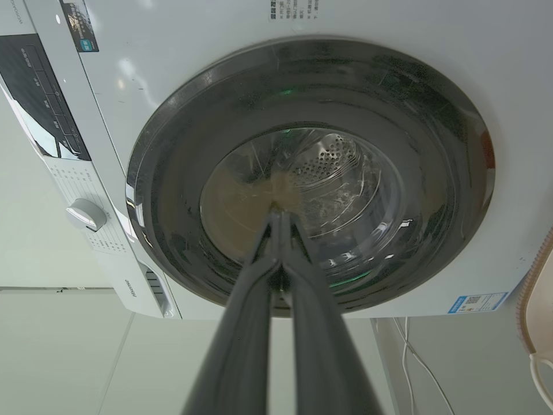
What depth does the camera see pixel <537, 109> at? Measure in inches.
Answer: The camera is 14 inches from pixel <537, 109>.
Could you estimate how far pixel <423, 377> is from the camera? Measure in inches.
Answer: The depth is 42 inches.
Depth to pixel <186, 178>, please. Measure in inches.
Answer: 14 inches.
